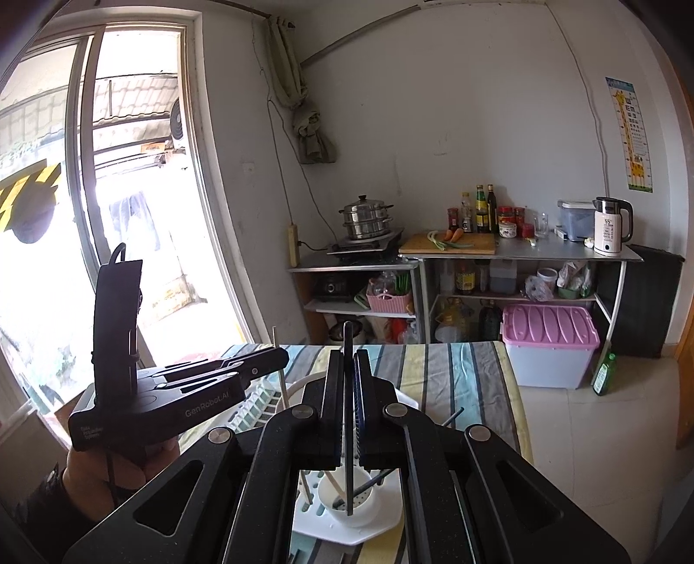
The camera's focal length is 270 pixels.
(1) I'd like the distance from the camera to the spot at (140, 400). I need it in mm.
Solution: about 102 mm
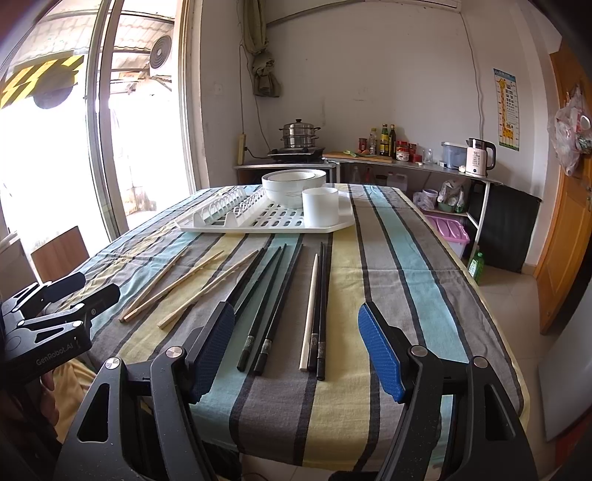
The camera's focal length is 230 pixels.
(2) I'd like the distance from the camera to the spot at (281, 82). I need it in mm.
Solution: about 1565 mm
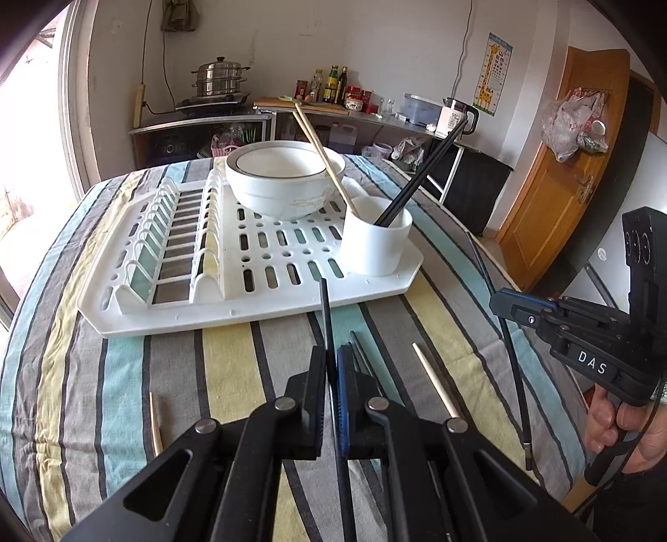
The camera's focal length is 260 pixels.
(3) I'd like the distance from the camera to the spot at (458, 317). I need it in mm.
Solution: about 262 mm
